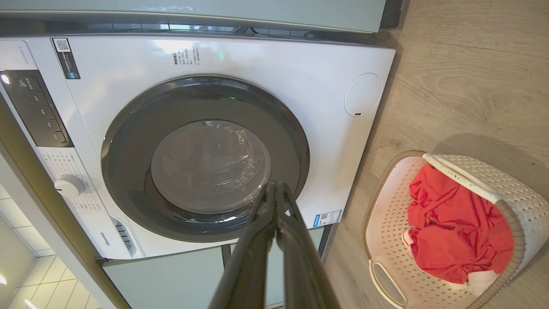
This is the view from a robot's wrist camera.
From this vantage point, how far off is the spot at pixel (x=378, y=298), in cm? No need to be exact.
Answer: 67 cm.
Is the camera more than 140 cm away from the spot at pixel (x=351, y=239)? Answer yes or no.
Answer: No.
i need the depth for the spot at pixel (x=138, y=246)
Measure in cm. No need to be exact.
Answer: 62 cm.
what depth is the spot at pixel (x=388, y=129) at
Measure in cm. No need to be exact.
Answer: 59 cm.
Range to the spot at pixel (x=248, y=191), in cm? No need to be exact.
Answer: 63 cm.
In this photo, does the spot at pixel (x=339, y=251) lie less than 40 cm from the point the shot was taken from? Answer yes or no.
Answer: No.
